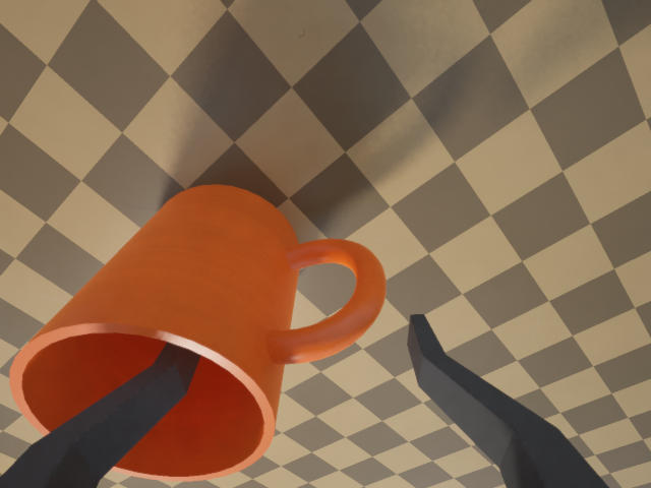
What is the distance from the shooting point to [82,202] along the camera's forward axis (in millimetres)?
158

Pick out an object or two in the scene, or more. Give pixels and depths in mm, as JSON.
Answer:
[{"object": "mug", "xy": [209, 306], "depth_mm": 92}]

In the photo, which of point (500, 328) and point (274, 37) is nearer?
point (274, 37)

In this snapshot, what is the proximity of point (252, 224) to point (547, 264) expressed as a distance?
14.0cm

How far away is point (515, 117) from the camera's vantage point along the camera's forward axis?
0.13 meters

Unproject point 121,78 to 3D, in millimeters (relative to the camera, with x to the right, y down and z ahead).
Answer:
(-76, -62, 131)

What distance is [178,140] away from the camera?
0.14m

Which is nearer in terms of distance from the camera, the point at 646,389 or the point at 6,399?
the point at 646,389

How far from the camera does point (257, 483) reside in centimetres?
28.6

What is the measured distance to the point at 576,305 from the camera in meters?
0.18

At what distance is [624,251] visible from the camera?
0.16 m

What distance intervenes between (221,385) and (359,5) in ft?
0.49

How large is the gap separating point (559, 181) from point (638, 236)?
51 mm

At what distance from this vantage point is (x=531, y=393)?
21.9cm

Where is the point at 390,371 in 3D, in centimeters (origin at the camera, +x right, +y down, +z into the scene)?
(3.9, 7.7, 21.1)

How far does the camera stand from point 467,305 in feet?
0.60

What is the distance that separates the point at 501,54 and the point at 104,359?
0.587 feet

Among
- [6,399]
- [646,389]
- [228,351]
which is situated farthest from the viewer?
[6,399]
